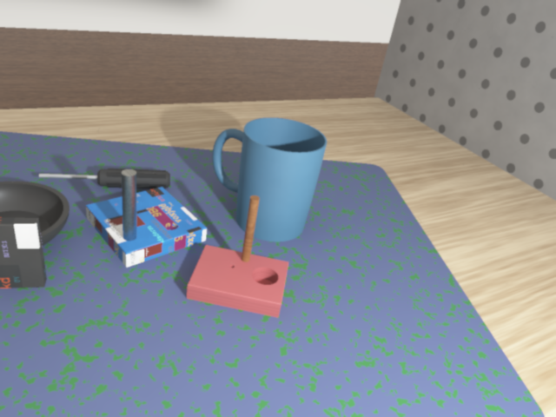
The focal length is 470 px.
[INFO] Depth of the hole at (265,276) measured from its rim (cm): 1.4
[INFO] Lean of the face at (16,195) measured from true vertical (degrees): 32
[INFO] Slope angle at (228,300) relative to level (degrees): 90
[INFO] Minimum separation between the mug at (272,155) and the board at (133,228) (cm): 4.3
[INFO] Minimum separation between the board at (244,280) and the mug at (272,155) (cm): 4.5
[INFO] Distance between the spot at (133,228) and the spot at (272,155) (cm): 13.9
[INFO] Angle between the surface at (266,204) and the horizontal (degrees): 88
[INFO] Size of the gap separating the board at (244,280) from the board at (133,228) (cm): 2.2
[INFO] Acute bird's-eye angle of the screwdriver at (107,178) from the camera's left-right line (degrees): 12
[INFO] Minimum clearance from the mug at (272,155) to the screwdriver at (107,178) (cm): 5.3
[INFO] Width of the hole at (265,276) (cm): 2.3
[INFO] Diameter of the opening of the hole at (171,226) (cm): 1.2
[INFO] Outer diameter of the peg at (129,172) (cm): 1.2
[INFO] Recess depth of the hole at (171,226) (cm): 0.4
